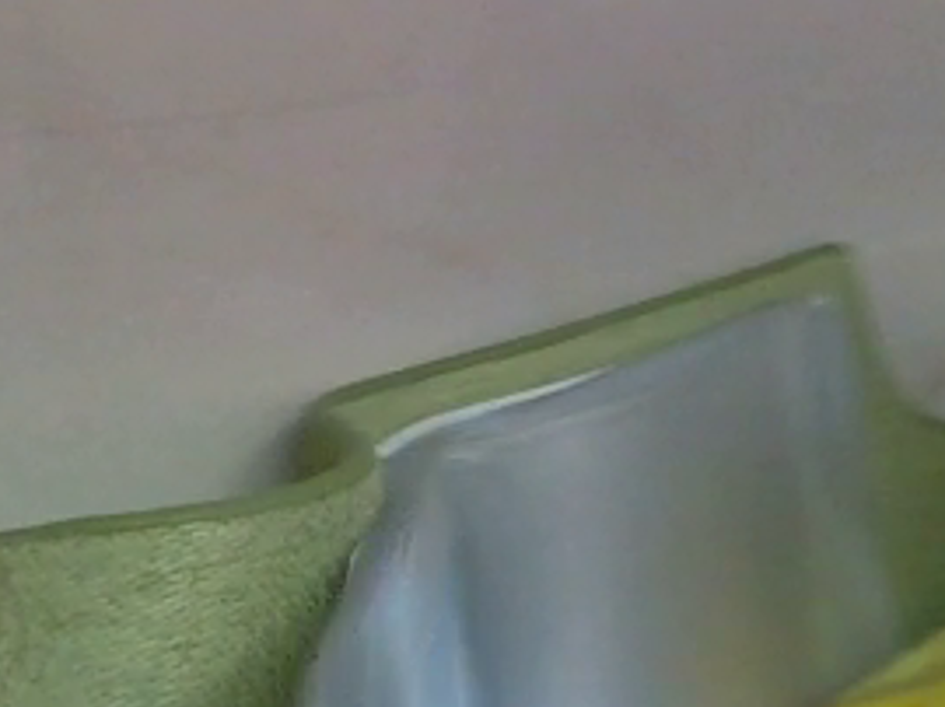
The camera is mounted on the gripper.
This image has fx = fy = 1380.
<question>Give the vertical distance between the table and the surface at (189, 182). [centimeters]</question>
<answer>0.0</answer>
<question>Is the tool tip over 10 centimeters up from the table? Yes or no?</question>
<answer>no</answer>
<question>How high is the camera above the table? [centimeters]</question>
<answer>13.7</answer>
